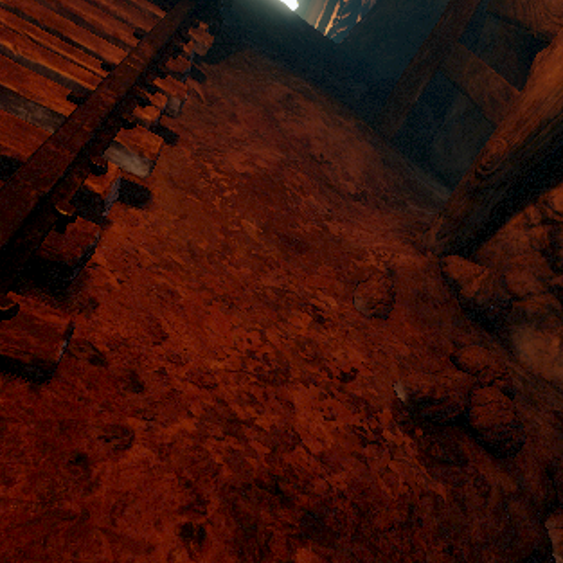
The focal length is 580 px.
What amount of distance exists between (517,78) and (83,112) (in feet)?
15.1

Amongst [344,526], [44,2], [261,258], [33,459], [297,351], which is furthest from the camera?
[44,2]

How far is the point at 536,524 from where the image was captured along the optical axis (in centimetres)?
184

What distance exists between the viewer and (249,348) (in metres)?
1.93

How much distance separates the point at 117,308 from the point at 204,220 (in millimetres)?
893

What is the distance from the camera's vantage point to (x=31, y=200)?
154 centimetres

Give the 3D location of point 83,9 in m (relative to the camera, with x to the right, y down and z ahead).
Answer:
(-0.98, -1.33, 3.23)

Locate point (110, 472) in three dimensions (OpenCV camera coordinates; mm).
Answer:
(-346, 395, 1158)

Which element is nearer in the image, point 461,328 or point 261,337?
point 261,337

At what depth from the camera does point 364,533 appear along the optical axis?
1459 mm

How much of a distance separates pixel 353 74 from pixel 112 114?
6261 millimetres

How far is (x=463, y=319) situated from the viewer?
2958mm

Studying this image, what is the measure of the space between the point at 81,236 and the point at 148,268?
359 millimetres

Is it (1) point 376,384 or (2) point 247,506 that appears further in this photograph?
(1) point 376,384

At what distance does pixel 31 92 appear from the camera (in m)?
2.22

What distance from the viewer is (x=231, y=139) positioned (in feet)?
12.2

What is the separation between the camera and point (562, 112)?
9.25 ft

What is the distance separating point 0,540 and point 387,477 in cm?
110

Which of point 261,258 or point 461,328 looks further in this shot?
point 461,328

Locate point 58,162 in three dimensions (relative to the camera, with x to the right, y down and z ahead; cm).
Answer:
(-62, -32, 175)

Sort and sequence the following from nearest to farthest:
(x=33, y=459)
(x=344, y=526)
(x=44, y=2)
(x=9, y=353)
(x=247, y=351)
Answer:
(x=33, y=459)
(x=9, y=353)
(x=344, y=526)
(x=247, y=351)
(x=44, y=2)

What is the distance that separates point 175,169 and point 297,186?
2.62 ft

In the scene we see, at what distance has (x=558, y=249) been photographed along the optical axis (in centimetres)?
295
